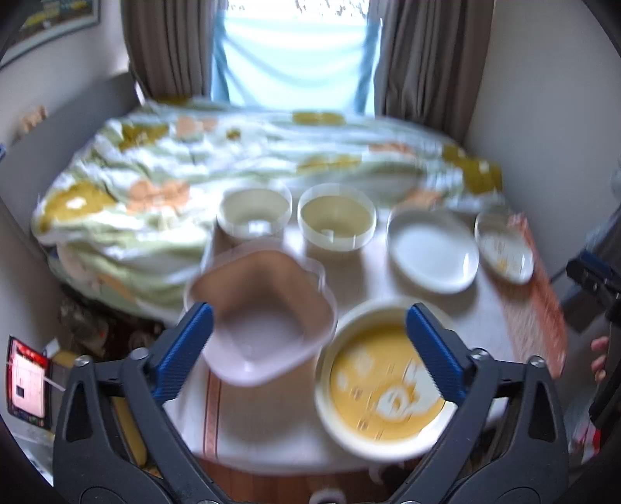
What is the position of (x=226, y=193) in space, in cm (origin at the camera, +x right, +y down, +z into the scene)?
(-14.7, -8.0, 40.0)

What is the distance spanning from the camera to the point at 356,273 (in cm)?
37.1

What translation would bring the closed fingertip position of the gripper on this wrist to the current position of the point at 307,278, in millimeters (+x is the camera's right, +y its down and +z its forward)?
(-3, 17, 174)

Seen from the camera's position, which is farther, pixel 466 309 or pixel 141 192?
pixel 141 192

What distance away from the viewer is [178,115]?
105.8 cm

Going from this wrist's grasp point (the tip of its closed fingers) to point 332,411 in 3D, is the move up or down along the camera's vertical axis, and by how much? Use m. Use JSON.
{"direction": "down", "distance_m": 0.160}

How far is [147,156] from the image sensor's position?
78.0cm

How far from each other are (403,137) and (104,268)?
141.3 cm

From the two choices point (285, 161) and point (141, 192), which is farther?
point (285, 161)

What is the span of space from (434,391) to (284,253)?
0.29 m

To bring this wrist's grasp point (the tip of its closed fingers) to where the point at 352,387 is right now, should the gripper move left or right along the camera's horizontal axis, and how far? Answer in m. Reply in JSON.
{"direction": "right", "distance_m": 0.052}

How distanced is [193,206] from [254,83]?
101.4 centimetres

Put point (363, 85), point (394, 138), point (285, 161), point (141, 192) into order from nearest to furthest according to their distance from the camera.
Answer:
1. point (141, 192)
2. point (285, 161)
3. point (394, 138)
4. point (363, 85)

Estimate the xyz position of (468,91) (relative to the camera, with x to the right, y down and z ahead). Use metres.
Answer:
(0.962, -0.889, 1.001)

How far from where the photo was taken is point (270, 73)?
47.14 inches

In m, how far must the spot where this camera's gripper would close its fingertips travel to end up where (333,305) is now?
0.15

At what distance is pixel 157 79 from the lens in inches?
39.39

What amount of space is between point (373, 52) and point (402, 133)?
1.908 feet

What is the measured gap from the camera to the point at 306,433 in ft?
0.72

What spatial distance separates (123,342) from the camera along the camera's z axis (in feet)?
2.72

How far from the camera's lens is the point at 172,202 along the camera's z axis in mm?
699

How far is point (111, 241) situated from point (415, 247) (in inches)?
29.72

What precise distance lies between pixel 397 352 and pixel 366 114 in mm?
1533

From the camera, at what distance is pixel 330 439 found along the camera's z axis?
0.21 meters

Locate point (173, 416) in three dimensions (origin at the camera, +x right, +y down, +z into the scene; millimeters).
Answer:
(-173, 227, 203)

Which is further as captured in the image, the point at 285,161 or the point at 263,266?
the point at 285,161

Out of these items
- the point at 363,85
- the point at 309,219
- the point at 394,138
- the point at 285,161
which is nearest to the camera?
the point at 309,219
